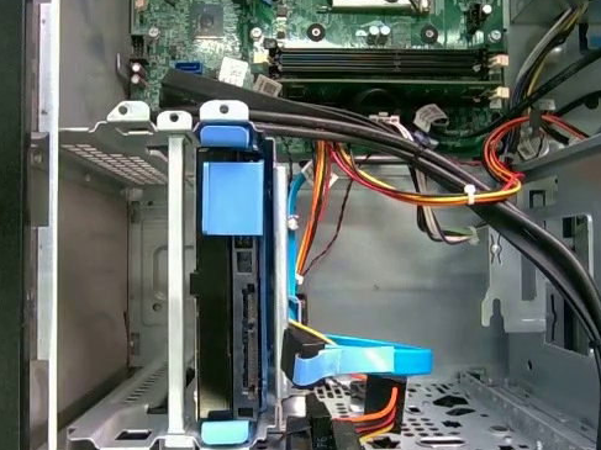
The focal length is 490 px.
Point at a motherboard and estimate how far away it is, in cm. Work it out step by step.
Position in the image: (368, 30)
Edge pixels: (132, 36), (504, 36)
Apparent size = 504 - 132 = 372 px
Physical size ≈ 24.2 cm
Distance = focal length * physical size / apparent size = 490 * 24.2 / 372 = 31.9 cm
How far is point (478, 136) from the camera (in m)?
0.319
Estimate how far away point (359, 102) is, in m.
0.289
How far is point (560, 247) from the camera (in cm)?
21.5
